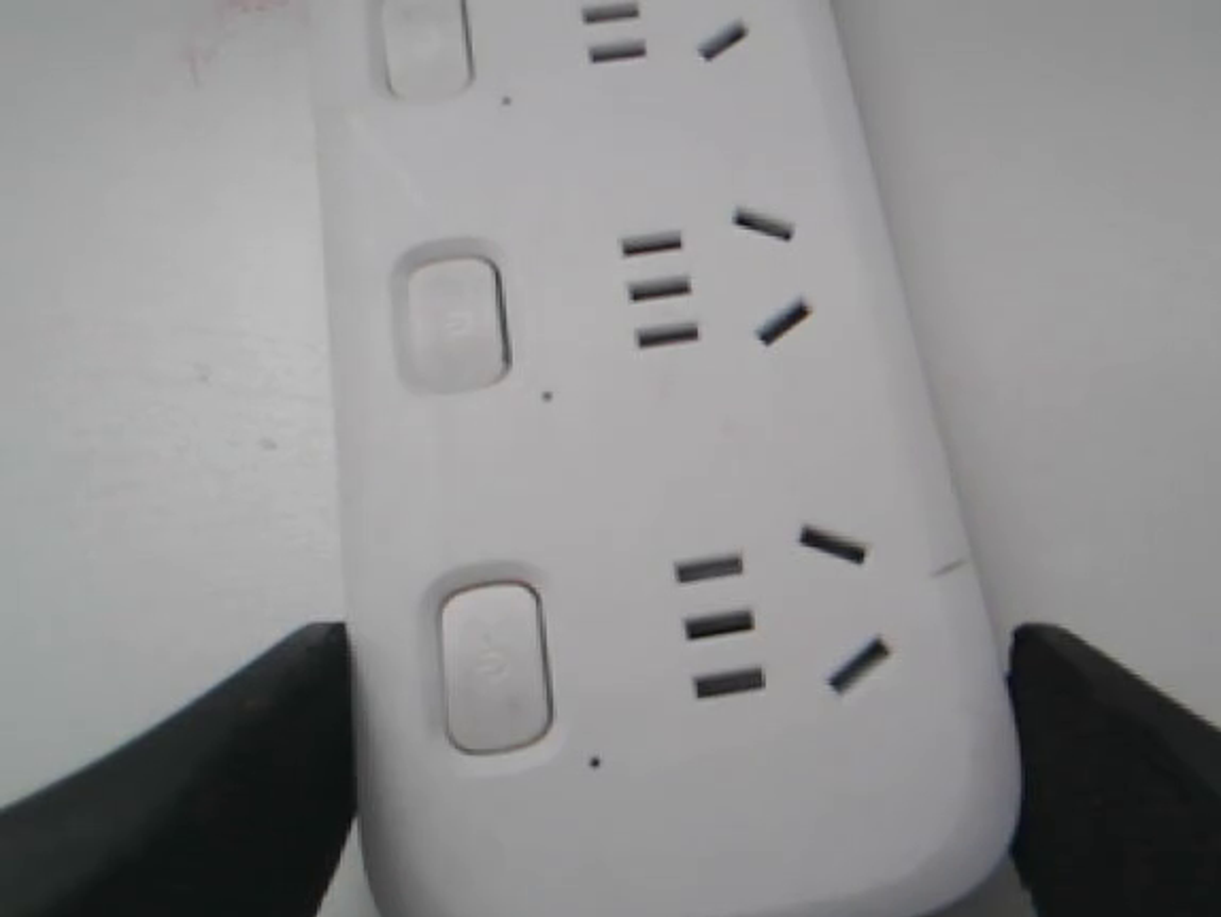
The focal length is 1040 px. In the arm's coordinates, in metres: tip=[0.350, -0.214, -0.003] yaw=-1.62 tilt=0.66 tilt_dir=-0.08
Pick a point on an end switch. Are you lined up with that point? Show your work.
End switch: at (496, 667)
Going straight down, the gripper lands at: (691, 742)
Gap right in the image ≈ -0.020 m
Gap up in the image ≈ 0.007 m
Image right, in the arm's axes = (cos(yaw), sin(yaw)) = (cos(-1.62), sin(-1.62)) = (-0.049, -0.999)
Image up, in the arm's axes = (-sin(yaw), cos(yaw)) = (0.999, -0.049)
Move = gap right * image right + gap up * image up = -0.020 * (-0.049, -0.999) + 0.007 * (0.999, -0.049) = (0.008, 0.020) m
Goal = tip + move = (0.350, -0.214) + (0.008, 0.020) = (0.358, -0.194) m
Length of the move = sqrt(0.008^2 + 0.020^2) = 0.022 m
Lined up (within 0.02 m)? 0.022 >= 0.02, so no
